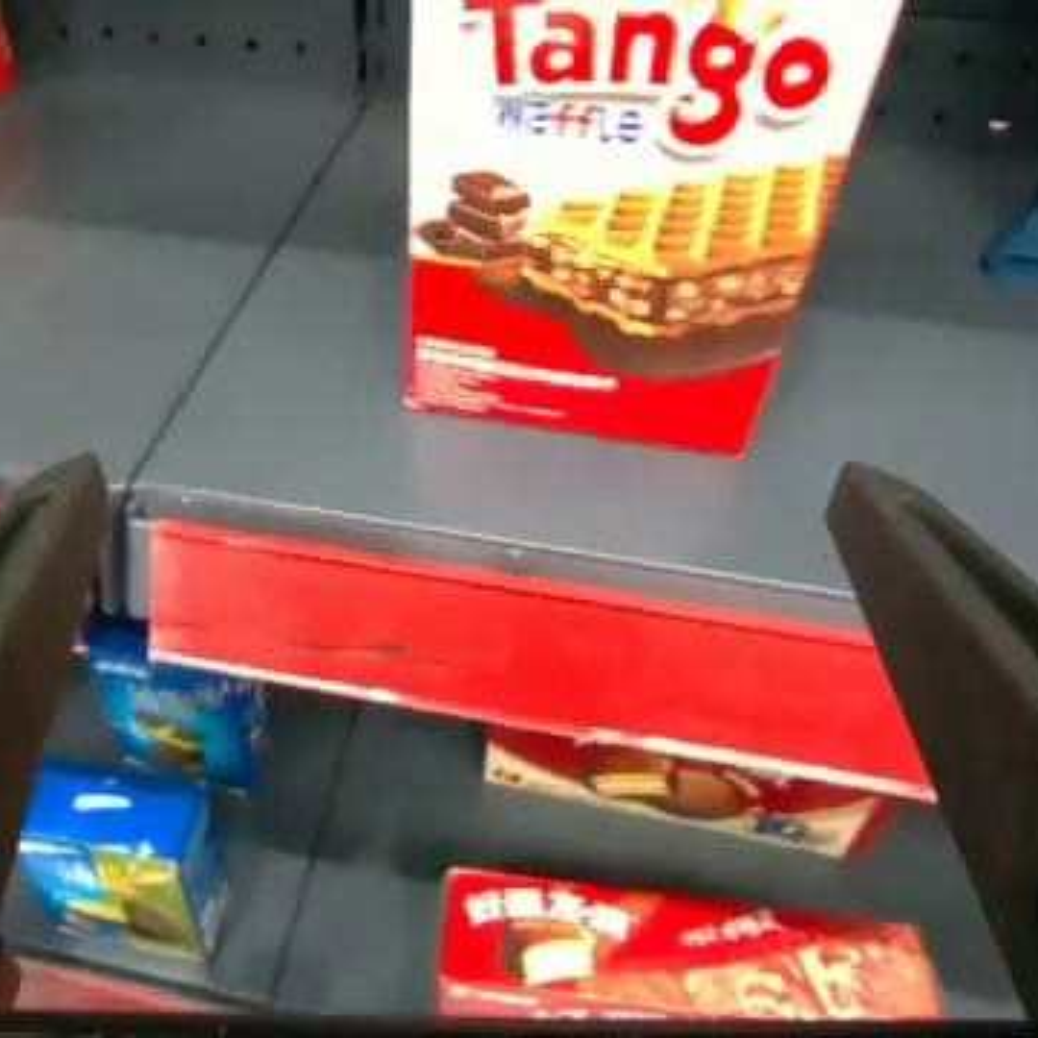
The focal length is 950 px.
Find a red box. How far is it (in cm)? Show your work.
Pixel: (687, 938)
Opposite edges: (441, 940), (928, 958)
Span in pixels = √((928 − 441)² + (958 − 940)²) = 487 px
Real span ≈ 26.1 cm
Depth = focal length × real span / span in pixels = 950 × 26.1 / 487 = 50.9 cm
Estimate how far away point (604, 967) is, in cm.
49.9
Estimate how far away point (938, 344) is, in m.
0.329
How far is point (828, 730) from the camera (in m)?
0.255
